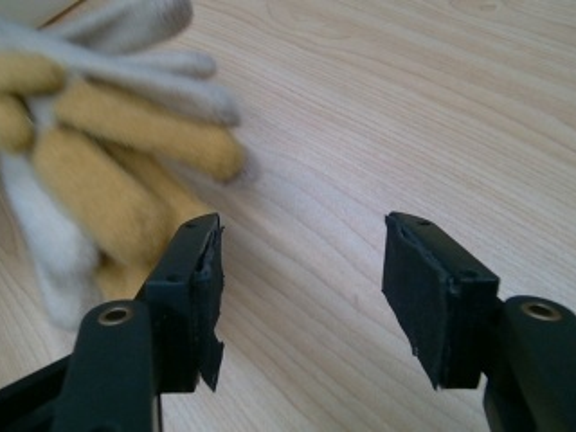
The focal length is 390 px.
How much distance separates the camera from the spot at (251, 33)? 27.2 cm.
How far away does the spot at (447, 110) sit from the point where this was shot? 20.9 cm.
At what distance from the camera does the spot at (571, 339) appear? 6.1 cm.
From where this photo was taken, how far away is the spot at (49, 402)? 6.1 cm.
